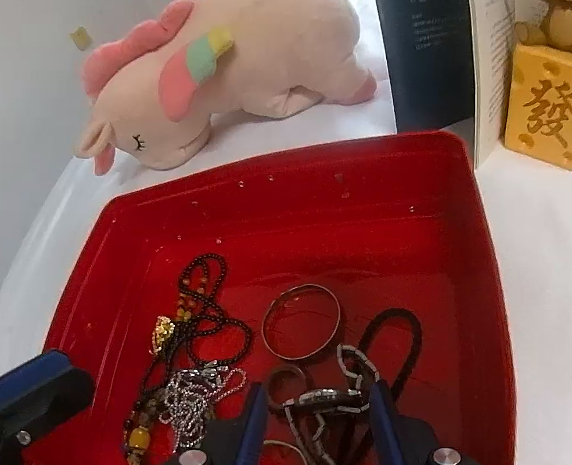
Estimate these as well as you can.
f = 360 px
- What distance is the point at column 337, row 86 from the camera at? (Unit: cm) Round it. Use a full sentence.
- The point at column 337, row 86 is at a depth of 32 cm.
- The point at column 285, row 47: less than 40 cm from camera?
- Yep
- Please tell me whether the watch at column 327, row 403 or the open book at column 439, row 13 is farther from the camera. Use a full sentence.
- Ranking the watch at column 327, row 403 and the open book at column 439, row 13 by depth, the farther comes out as the open book.
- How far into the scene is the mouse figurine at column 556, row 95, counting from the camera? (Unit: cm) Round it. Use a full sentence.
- In camera coordinates, the mouse figurine at column 556, row 95 has a depth of 18 cm.
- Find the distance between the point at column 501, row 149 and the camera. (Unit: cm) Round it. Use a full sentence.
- In this image, the depth of the point at column 501, row 149 is roughly 24 cm.
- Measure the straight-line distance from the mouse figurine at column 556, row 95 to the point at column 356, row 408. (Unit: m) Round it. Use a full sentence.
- As the crow flies, the mouse figurine at column 556, row 95 to the point at column 356, row 408 is 0.24 m.
